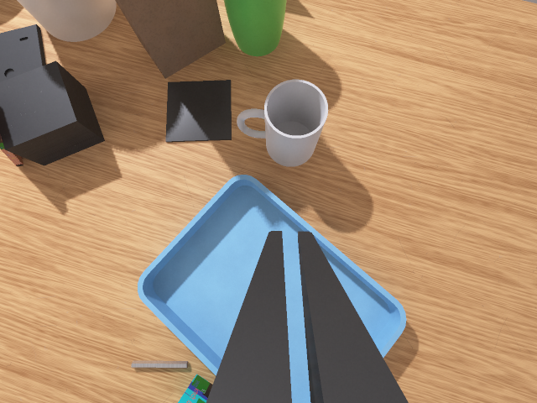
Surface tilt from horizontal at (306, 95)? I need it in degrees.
90°.

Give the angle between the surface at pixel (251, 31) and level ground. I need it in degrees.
87°.

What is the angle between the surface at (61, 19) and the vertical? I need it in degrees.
0°.

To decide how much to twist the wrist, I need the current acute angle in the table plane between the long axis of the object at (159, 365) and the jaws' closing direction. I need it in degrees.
1°.

